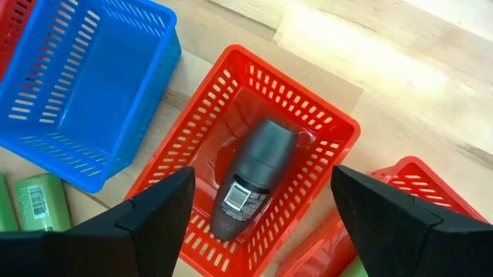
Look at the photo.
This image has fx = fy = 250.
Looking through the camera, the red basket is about 0.209 metres away.
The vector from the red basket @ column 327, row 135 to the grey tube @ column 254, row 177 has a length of 0.072 metres.
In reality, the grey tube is 0.039 metres wide.
